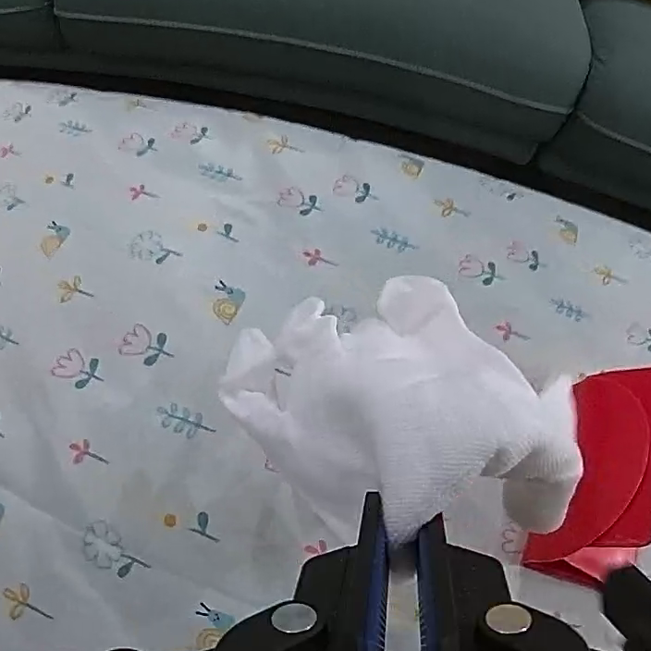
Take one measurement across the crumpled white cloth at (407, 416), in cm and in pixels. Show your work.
True size ≈ 5.9 cm
Opposite edges: (335, 516), (471, 331)
Size in the image = sqrt((471 - 335)^2 + (516 - 331)^2) = 230 px
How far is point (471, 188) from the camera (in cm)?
31.2
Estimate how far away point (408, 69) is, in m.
0.599
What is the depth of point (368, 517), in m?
0.107
